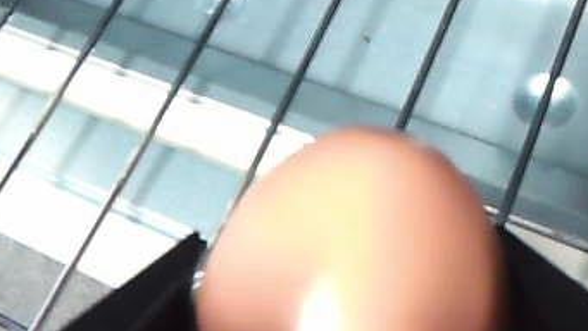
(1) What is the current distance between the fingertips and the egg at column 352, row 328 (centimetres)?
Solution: 4
